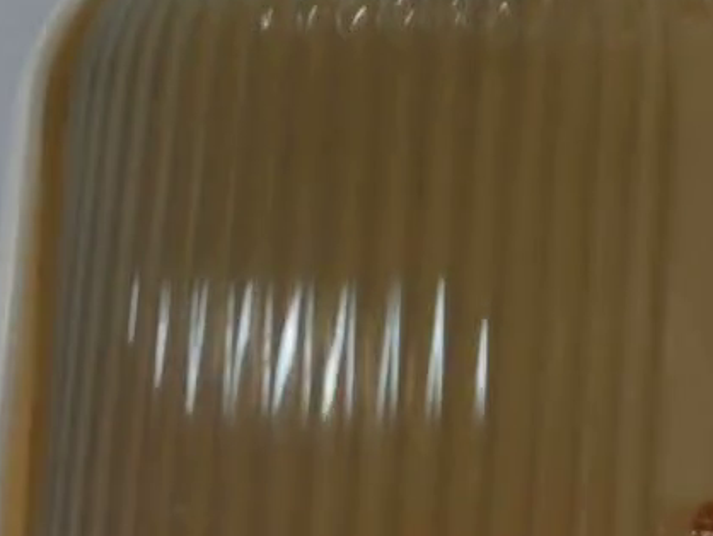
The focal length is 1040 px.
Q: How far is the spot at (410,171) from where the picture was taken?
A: 236 millimeters
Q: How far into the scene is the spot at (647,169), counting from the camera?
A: 227 millimeters
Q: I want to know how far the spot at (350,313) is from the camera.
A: 232 millimeters
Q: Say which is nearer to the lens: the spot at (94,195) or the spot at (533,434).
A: the spot at (533,434)
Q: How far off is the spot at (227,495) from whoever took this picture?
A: 231 millimeters
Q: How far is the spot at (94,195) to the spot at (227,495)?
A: 79 millimeters
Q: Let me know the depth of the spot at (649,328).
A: 222 millimeters
